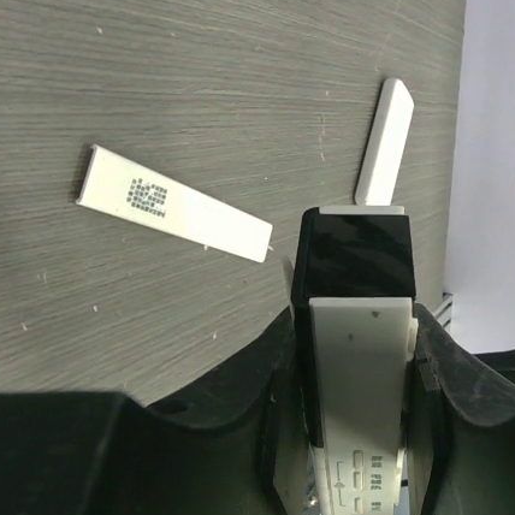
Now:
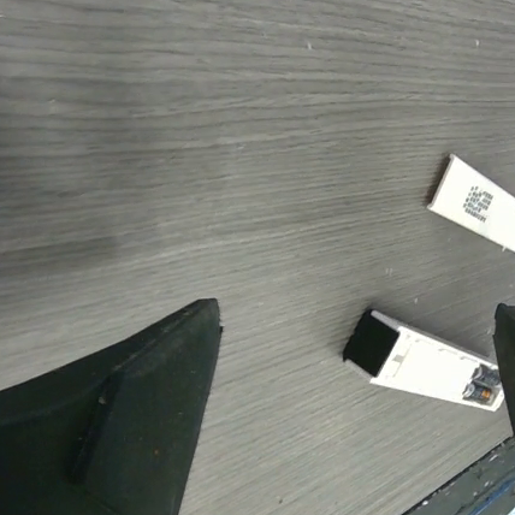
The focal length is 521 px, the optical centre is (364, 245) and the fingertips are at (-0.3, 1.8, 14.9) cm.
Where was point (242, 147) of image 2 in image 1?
out of view
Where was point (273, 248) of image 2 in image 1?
out of view
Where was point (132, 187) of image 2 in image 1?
out of view
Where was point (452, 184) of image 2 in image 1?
[103, 176]
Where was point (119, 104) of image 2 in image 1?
out of view
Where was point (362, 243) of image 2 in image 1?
out of view
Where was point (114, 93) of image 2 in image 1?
out of view
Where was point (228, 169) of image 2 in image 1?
out of view
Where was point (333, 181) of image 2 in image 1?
out of view
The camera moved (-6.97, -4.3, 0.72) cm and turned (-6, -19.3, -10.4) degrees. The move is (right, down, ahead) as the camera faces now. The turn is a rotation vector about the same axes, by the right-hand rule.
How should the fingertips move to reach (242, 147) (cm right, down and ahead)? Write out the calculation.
In image 1: out of view, so can't triangulate
Depth by eye ~ 17.7 cm
Right of the camera = (x - centre x) * depth / focal length = (242 - 364) * 17.7 / 521 = -4.1 cm
Down from the camera = (y - centre y) * depth / focal length = (147 - 245) * 17.7 / 521 = -3.3 cm
Offset = (right, down, depth) - fingertips = (-4.1, -3.3, 17.7) - (-0.3, 1.8, 14.9) = (-3.8, -5.1, 2.8) cm
If I closed now, would that point be between the fingertips? no
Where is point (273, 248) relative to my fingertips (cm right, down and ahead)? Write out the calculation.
In image 1: out of view, so can't triangulate
Depth by eye ~ 20.1 cm
Right of the camera = (x - centre x) * depth / focal length = (273 - 364) * 20.1 / 521 = -3.5 cm
Down from the camera = (y - centre y) * depth / focal length = (248 - 245) * 20.1 / 521 = 0.1 cm
Offset = (right, down, depth) - fingertips = (-3.5, 0.1, 20.1) - (-0.3, 1.8, 14.9) = (-3.2, -1.7, 5.2) cm
If I closed now, would that point be between the fingertips? no
